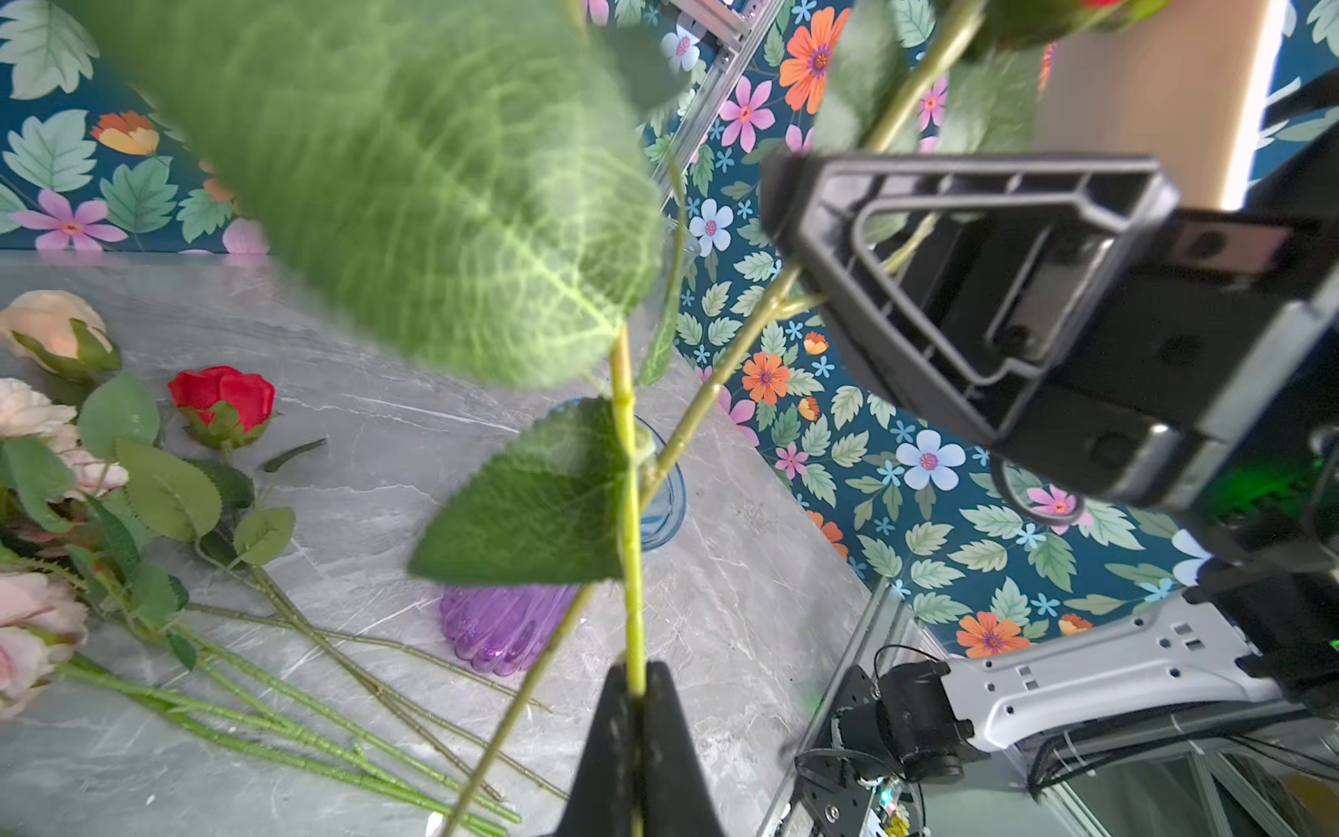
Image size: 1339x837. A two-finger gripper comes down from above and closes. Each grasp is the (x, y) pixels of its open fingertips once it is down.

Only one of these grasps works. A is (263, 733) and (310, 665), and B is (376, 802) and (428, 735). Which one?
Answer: A

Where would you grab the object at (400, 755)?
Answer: [[317, 744], [345, 700]]

